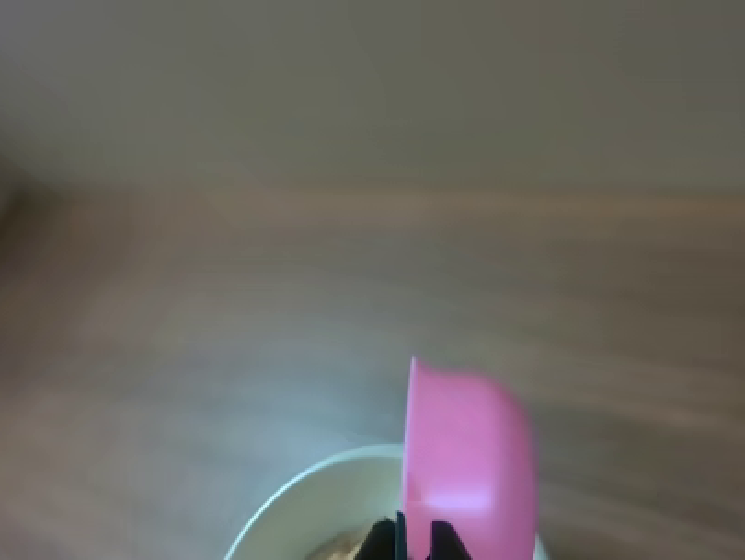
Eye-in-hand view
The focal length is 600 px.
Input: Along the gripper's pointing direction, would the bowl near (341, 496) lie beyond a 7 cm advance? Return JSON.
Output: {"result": true}
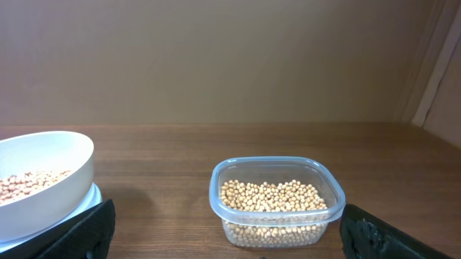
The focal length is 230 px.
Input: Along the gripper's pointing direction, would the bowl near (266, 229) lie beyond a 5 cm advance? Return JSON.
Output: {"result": true}
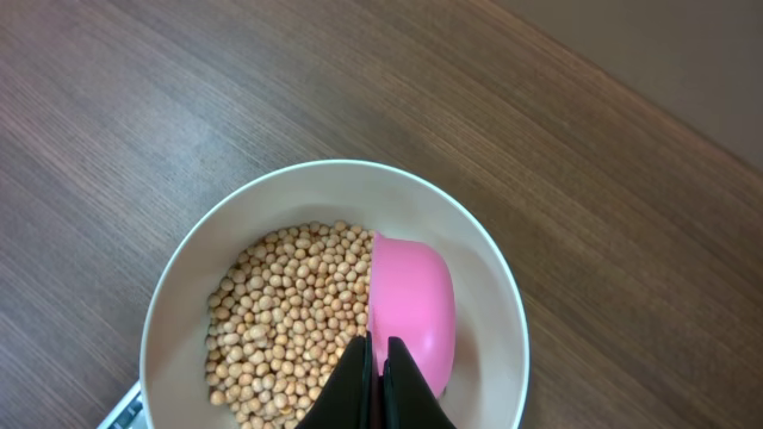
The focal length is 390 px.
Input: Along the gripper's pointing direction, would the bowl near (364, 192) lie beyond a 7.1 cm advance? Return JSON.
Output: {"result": true}
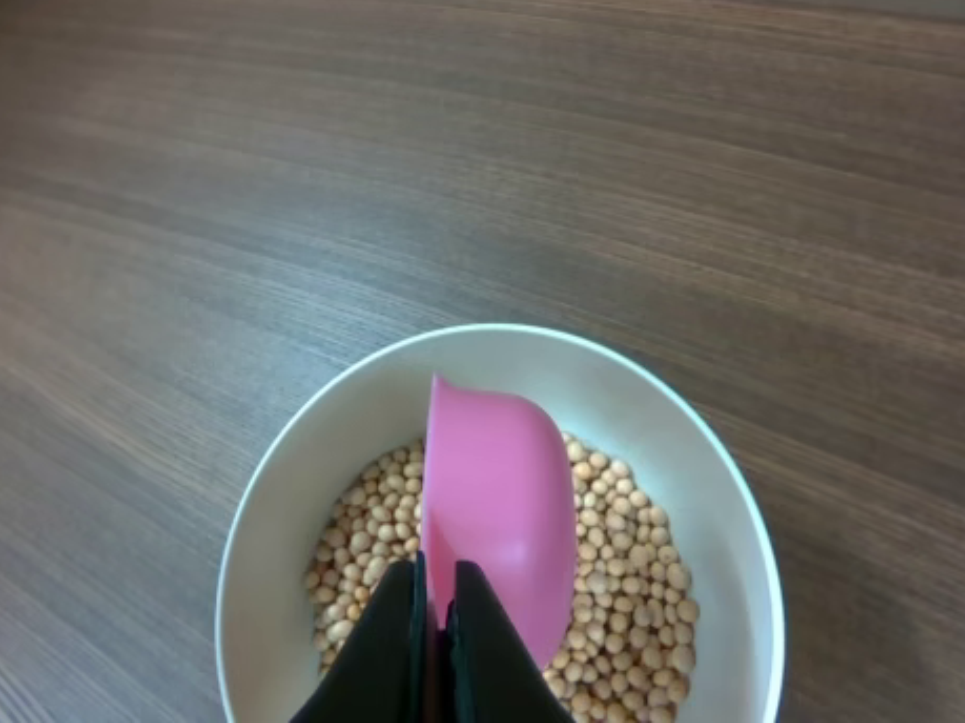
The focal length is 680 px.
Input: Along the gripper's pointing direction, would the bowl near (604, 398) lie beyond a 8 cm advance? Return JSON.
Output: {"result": true}
